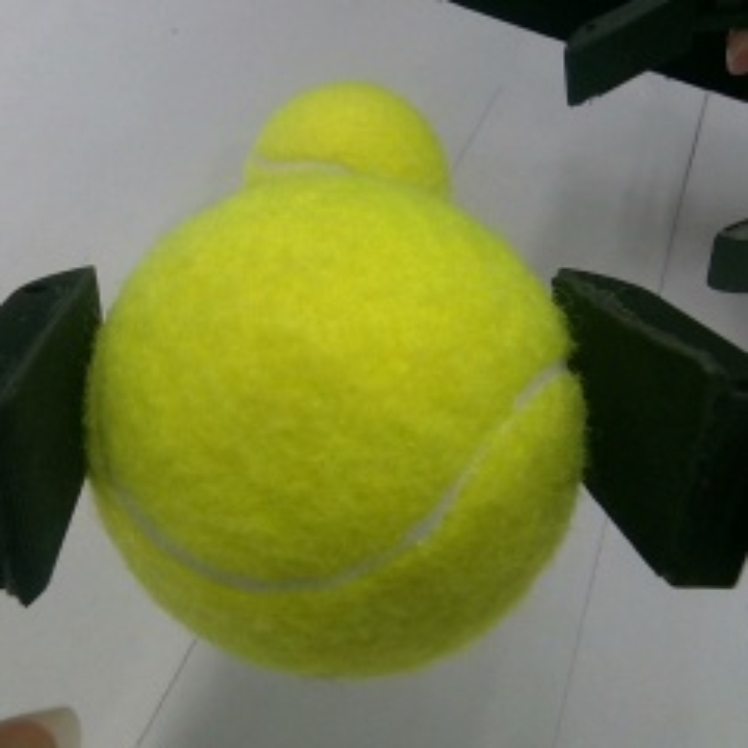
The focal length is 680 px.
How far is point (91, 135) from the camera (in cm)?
27.4
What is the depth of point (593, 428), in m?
0.098
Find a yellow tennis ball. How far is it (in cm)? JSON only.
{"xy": [347, 129], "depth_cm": 19.4}
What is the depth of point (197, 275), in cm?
8.7
